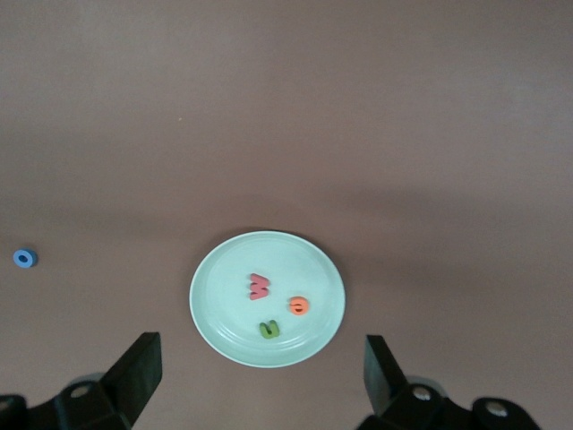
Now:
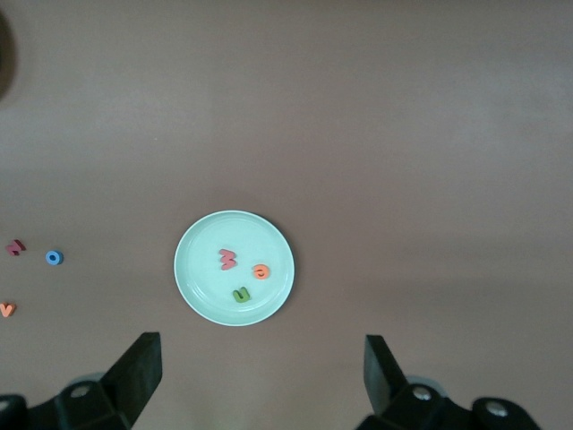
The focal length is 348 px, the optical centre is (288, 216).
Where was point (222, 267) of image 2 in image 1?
[250, 295]
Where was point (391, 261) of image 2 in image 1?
[458, 308]
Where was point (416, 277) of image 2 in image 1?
[482, 329]
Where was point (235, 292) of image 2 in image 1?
[261, 325]
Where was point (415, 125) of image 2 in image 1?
[529, 150]
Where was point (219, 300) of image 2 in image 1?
[241, 333]
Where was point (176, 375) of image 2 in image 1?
[176, 408]
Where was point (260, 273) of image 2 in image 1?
[298, 308]
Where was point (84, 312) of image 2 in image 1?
[63, 328]
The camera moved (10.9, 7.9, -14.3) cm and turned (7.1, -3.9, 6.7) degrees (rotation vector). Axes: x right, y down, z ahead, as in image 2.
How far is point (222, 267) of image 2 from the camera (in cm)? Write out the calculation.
Match in image 1: (250, 295)
Lens distortion: small
With the camera's turn undone = (250, 295) rotated by (-7.1, 3.9, -6.7) degrees = (285, 344)
Shift in y = 344 - 267 = 77 px
Pixels from centre = 344 - 216 = 128 px
Depth = (focal length * move down - pixels from centre * move ahead) / shift = (348 * 7.9 - 128 * (-14.3)) / 77 = (2749.2 - (-1830.4)) / 77 = 4579.6 / 77 = 59.5 cm
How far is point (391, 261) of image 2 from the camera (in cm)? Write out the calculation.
Match in image 1: (458, 308)
Lens distortion: small
With the camera's turn undone = (458, 308) rotated by (-7.1, 3.9, -6.7) degrees = (509, 336)
Shift in x = 509 - 391 = 118 px
Pixels from centre = 509 - 288 = 221 px
Depth = (focal length * move right - pixels from centre * move ahead) / shift = (348 * 10.9 - 221 * (-14.3)) / 118 = (3793.2 - (-3160.3)) / 118 = 6953.5 / 118 = 58.9 cm
